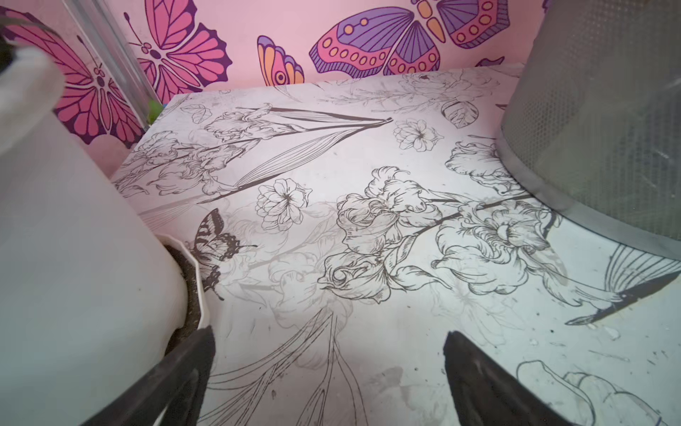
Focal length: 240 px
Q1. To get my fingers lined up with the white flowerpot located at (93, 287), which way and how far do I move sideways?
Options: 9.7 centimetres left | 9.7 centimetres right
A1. 9.7 centimetres left

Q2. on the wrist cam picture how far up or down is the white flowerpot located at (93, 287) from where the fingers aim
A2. 1.6 centimetres up

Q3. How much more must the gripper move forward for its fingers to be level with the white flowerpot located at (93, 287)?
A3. 1.2 centimetres

